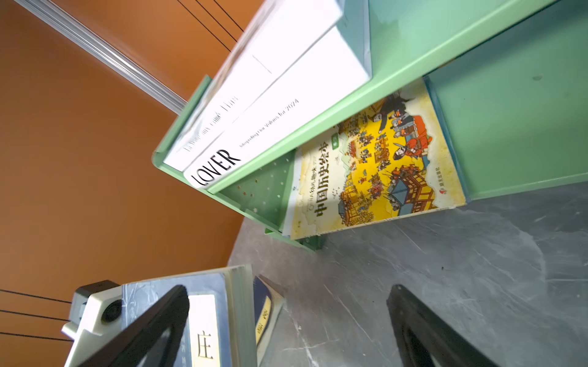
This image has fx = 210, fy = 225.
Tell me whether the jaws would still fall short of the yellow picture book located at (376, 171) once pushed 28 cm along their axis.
No.
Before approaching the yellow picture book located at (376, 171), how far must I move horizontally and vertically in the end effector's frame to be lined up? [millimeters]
It's 119 mm to the right and 28 mm down in the gripper's frame.
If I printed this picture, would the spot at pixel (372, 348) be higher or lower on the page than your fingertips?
The spot at pixel (372, 348) is lower in the picture.
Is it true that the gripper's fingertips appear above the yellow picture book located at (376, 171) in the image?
No.
